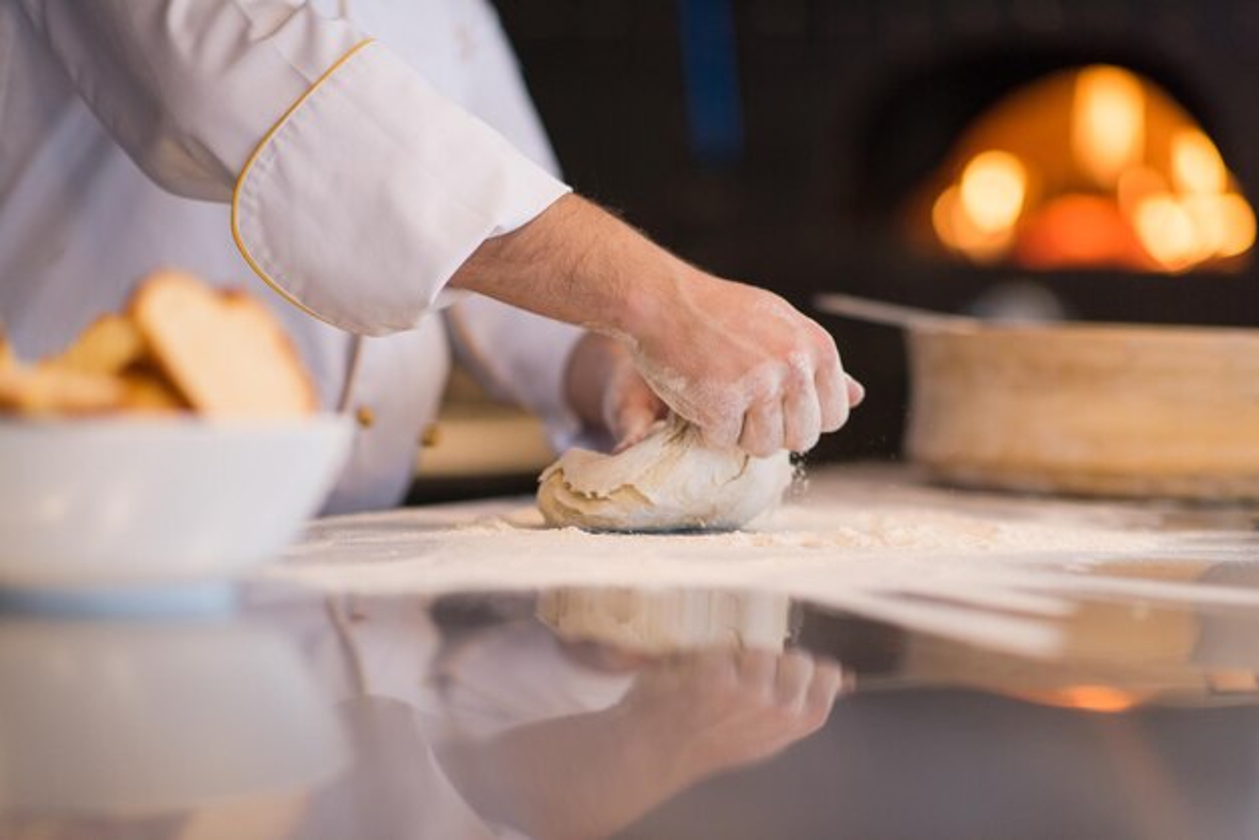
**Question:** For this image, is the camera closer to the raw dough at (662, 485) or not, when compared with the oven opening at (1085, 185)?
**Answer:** Yes

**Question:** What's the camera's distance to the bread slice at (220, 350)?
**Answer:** Roughly 119.2 centimeters

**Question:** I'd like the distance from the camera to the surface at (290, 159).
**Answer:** Roughly 157.1 centimeters

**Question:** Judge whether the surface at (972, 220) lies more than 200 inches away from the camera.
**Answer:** No

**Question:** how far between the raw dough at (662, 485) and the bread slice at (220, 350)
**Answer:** Roughly 53.4 centimeters

